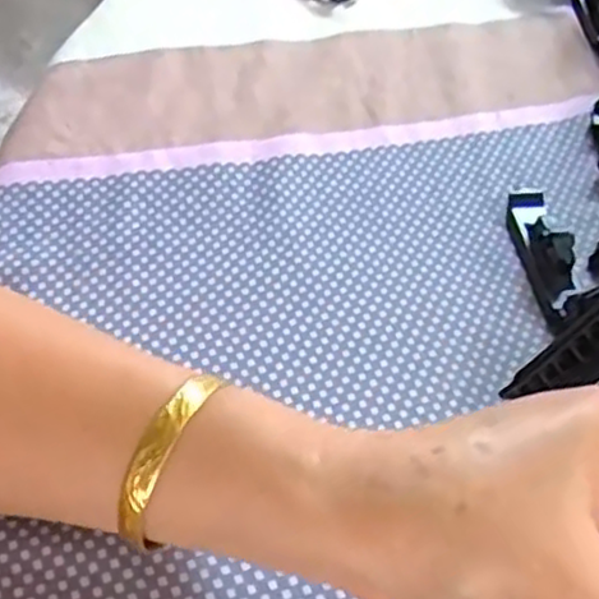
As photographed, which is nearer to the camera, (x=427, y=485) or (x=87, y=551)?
(x=427, y=485)

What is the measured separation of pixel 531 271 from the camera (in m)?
0.37

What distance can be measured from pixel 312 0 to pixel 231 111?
114mm

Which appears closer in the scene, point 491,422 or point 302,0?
point 491,422

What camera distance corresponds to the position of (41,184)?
37.3cm

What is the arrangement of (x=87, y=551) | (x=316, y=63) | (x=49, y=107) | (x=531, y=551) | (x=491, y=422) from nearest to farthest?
(x=531, y=551) → (x=491, y=422) → (x=87, y=551) → (x=49, y=107) → (x=316, y=63)

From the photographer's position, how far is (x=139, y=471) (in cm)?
22.5

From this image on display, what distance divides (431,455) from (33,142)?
26.0 cm

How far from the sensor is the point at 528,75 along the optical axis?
473 mm

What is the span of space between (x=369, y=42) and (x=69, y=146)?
174 mm

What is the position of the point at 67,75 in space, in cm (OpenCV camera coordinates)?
(-11.3, -10.9, 42.3)

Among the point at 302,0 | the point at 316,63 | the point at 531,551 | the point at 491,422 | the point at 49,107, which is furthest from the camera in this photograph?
the point at 302,0

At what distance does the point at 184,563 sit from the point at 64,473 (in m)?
0.06

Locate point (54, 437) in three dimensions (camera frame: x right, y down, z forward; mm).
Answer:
(-68, 38, 233)

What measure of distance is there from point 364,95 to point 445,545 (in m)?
0.29

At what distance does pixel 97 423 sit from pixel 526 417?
4.43 inches

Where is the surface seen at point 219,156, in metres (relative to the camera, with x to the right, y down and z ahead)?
(-0.037, -0.064, 0.394)

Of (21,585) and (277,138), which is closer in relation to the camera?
(21,585)

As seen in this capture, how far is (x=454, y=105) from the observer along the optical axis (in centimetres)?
45.1

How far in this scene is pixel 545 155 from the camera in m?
0.43

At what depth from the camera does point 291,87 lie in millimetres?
430

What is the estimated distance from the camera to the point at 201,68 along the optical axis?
0.43 meters

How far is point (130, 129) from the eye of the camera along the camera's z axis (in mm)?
401
